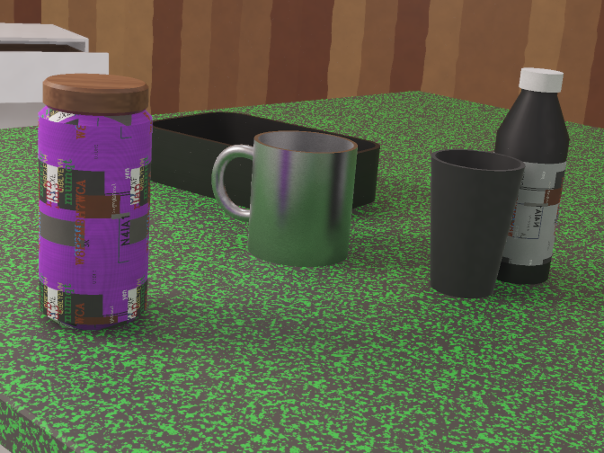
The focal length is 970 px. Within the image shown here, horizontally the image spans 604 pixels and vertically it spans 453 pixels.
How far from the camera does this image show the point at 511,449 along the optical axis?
474 millimetres

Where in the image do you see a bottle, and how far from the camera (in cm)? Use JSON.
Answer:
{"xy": [542, 177], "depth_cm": 68.9}

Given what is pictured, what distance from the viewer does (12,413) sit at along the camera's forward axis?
48.6cm

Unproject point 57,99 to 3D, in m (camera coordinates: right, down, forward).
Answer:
(-0.135, -0.070, 0.539)

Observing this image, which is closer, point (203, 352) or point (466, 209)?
point (203, 352)

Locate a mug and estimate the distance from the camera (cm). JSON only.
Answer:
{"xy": [295, 196], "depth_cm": 69.8}

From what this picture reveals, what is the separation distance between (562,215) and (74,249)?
51.8cm

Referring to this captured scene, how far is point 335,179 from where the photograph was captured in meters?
0.702

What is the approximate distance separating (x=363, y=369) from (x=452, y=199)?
6.23 inches

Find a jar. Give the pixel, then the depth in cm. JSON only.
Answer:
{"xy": [93, 199], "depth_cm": 54.8}

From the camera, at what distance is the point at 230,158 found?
74.8cm

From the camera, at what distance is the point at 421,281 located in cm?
70.2

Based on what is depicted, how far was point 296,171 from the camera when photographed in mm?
693

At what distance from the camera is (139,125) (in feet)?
1.809

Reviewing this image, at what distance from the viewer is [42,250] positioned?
0.570 metres

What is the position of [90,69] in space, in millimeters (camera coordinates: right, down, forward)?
(-486, -360, 2240)

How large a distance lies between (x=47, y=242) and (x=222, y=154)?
21.4cm

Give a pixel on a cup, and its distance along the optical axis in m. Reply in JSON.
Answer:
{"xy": [470, 218], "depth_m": 0.652}

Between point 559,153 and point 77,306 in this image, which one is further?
point 559,153

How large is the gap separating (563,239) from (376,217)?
6.44 inches

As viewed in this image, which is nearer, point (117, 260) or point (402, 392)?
point (402, 392)
